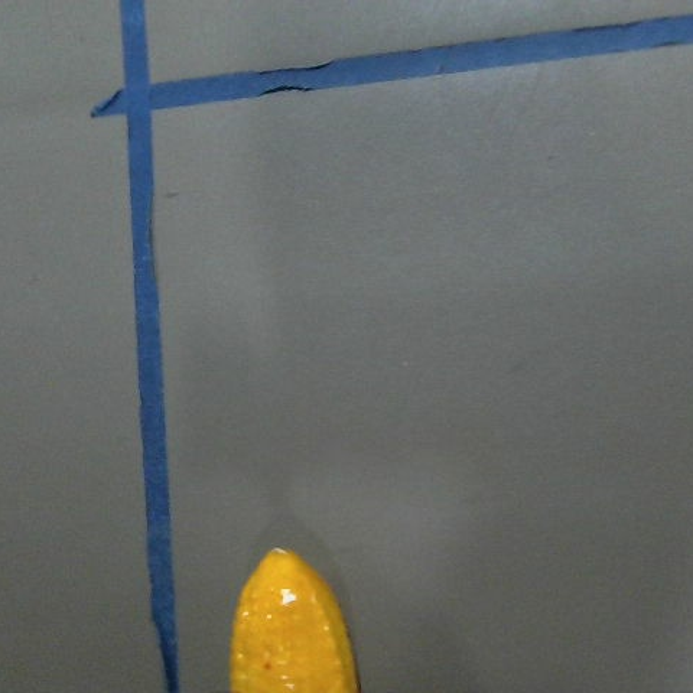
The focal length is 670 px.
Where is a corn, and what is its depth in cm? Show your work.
Location: (289, 648)
Opposite edges: (234, 620), (342, 620)
Span in the image = 342 - 234 = 108 px
Actual span ≈ 3.4 cm
Distance from the camera = focal length · actual span / span in the image = 670 · 3.4 / 108 = 21.1 cm
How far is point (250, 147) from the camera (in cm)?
24.2
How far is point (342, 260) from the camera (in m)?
0.236
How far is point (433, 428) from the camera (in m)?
0.231
